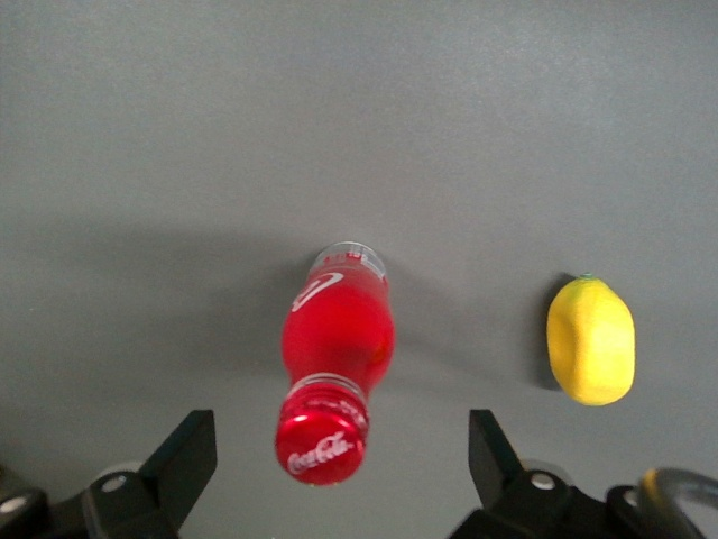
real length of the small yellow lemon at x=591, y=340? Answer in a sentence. Along its longest axis, the small yellow lemon at x=591, y=340 measures 8.2 centimetres.
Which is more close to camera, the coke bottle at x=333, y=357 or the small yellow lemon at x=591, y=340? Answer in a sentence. From the camera's viewpoint, the closer of the coke bottle at x=333, y=357 and the small yellow lemon at x=591, y=340 is the coke bottle.
